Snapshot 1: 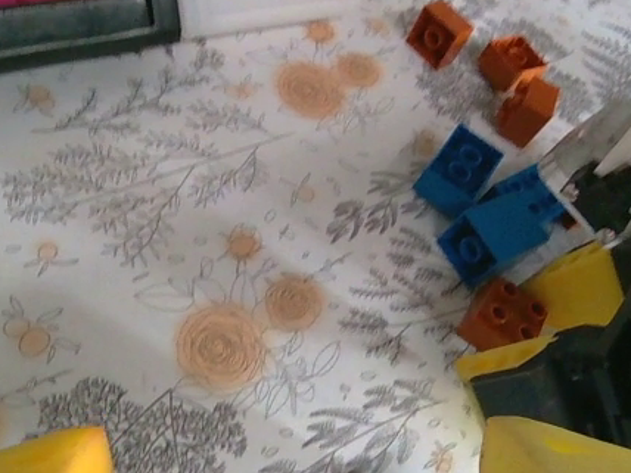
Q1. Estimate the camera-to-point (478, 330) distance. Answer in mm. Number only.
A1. 282

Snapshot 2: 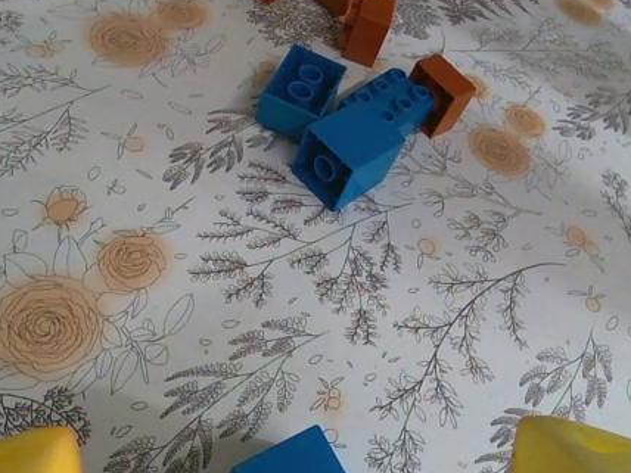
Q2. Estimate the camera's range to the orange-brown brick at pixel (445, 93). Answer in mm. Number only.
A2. 314

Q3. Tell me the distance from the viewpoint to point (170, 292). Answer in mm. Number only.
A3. 230

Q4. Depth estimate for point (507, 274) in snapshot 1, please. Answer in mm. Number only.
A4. 322

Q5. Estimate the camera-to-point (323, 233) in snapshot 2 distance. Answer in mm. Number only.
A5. 270

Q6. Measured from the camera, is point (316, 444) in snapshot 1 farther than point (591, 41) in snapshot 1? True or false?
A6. False.

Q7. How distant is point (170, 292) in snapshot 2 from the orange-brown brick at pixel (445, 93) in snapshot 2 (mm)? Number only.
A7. 183

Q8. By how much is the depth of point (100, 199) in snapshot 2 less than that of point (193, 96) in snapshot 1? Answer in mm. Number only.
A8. 77

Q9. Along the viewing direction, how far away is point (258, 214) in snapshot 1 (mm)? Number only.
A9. 295

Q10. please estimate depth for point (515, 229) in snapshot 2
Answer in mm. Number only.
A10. 307

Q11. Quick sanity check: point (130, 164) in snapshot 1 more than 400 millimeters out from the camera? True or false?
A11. False.

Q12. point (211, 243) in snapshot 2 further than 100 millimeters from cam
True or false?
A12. True.

